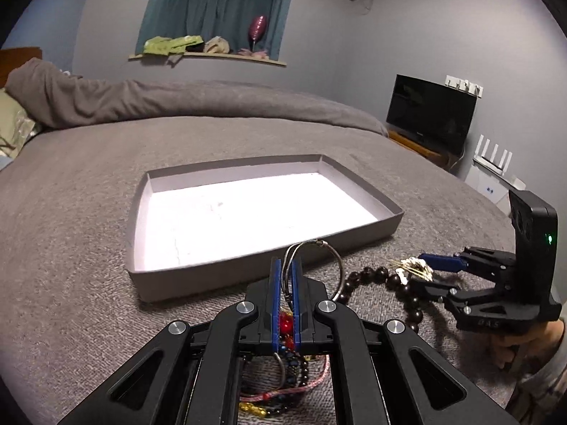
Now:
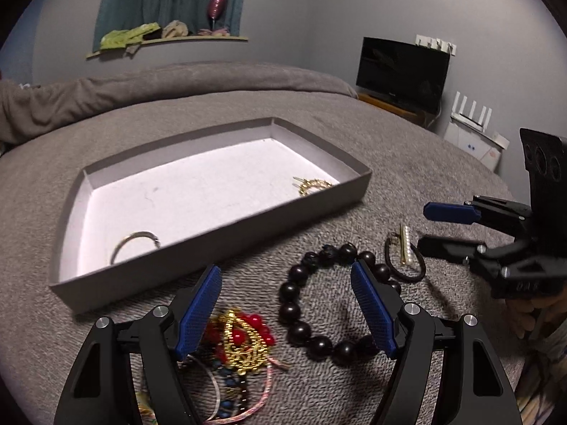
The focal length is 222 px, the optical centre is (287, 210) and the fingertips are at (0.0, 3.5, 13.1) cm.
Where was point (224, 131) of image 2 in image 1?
[278, 162]
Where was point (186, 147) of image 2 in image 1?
[244, 171]
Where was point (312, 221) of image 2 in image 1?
[355, 248]
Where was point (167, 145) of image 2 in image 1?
[226, 166]
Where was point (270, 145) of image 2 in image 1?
[317, 179]
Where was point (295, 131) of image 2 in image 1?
[340, 169]
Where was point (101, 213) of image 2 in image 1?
[164, 216]
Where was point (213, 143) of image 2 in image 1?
[267, 171]
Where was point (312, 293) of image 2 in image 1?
[356, 301]
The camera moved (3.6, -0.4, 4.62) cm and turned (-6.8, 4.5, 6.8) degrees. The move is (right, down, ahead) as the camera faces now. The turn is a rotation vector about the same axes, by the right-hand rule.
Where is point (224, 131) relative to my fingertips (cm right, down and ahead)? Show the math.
Same point in image 1: (278, 162)
Lens distortion: too large to triangulate
Depth by eye ≈ 28.6 cm
Right of the camera ≈ -8.8 cm
Down from the camera ≈ -10.9 cm
Offset = (right, down, depth) − fingertips = (-8.8, -10.9, 28.6) − (0.0, 3.5, 13.1) = (-8.8, -14.4, 15.5) cm
Between the fingers? no
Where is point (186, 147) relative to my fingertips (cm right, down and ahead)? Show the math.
Same point in image 1: (244, 171)
Lens distortion: too large to triangulate
Depth by eye ≈ 26.5 cm
Right of the camera ≈ -13.4 cm
Down from the camera ≈ -8.4 cm
Offset = (right, down, depth) − fingertips = (-13.4, -8.4, 26.5) − (0.0, 3.5, 13.1) = (-13.4, -11.9, 13.4) cm
Between the fingers? no
